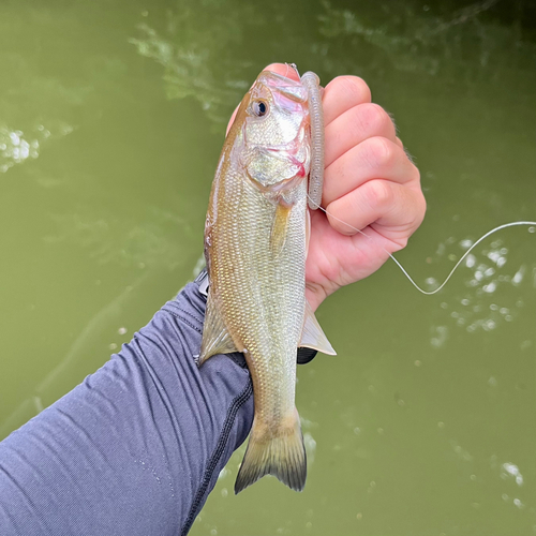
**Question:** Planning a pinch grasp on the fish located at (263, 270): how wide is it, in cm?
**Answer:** About 5.1 cm.

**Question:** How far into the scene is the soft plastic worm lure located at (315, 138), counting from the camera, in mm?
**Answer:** The soft plastic worm lure located at (315, 138) sits about 240 mm away.

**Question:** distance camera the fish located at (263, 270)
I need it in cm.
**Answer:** Looks like 24.8 cm.

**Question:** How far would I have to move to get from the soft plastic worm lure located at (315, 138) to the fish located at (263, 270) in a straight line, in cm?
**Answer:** Straight line: 7.3 cm.

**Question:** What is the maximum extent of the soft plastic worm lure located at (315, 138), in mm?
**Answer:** It comes to about 70 mm.

